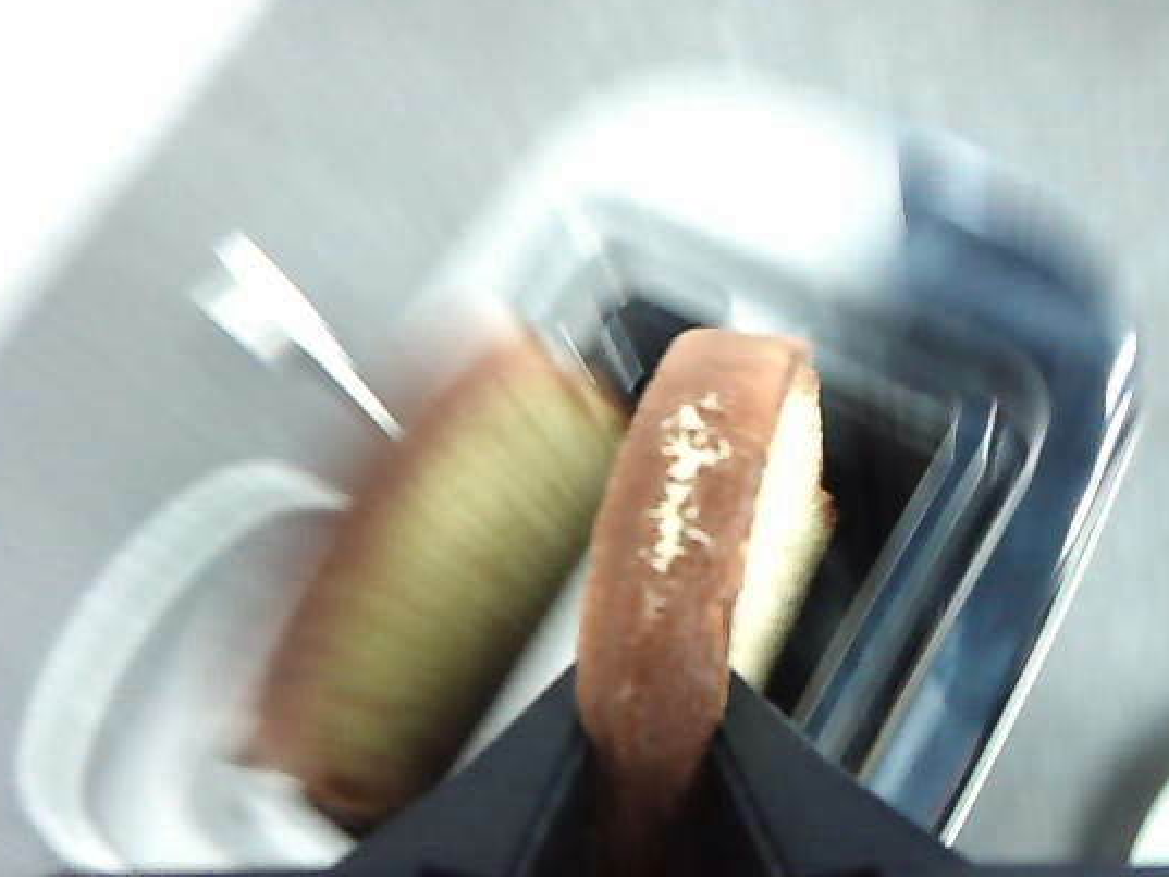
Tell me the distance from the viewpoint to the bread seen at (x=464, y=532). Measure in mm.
approx. 203 millimetres

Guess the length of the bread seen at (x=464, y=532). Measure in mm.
approx. 101 millimetres

